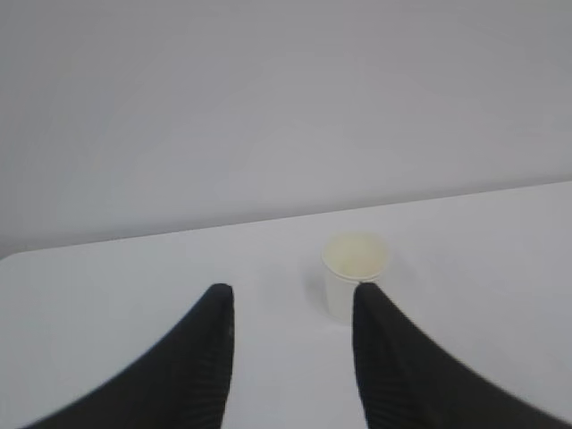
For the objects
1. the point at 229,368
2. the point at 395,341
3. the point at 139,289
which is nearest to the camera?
the point at 395,341

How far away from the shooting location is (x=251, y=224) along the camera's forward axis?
24.87 inches

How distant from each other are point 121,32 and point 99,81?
2.50 inches

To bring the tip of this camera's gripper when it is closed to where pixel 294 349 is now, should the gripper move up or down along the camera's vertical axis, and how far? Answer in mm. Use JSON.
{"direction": "down", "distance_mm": 124}

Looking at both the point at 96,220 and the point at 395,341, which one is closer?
the point at 395,341

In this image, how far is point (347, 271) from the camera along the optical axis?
47.9cm

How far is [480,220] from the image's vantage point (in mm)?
620

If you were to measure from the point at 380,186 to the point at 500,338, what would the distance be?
0.266 metres

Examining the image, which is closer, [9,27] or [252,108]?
[9,27]

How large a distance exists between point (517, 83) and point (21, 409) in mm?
664

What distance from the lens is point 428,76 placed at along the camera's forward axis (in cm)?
54.4

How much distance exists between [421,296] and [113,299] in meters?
0.361

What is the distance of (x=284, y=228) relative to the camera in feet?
2.037

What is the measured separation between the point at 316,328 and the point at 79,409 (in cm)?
43.3

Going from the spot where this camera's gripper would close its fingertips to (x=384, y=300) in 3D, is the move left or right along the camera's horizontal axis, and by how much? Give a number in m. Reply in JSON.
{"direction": "right", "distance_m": 0.022}

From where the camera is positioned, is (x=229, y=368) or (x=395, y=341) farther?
(x=229, y=368)

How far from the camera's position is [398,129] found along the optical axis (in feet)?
1.943

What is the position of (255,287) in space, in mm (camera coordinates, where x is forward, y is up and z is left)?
(532, -106, 37)

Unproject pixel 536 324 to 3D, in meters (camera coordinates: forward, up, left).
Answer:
(0.475, -0.134, -0.269)

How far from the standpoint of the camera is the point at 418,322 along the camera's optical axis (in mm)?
483

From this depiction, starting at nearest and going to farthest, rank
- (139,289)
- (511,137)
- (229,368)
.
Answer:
(229,368)
(139,289)
(511,137)

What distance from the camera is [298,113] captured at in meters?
0.553

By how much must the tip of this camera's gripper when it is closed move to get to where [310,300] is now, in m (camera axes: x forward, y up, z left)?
(0.392, -0.086, -0.026)

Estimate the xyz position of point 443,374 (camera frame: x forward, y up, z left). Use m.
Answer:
(0.075, -0.030, -0.027)

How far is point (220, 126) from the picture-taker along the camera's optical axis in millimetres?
549

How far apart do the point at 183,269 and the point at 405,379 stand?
0.515m

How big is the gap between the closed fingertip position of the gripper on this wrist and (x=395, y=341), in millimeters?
39
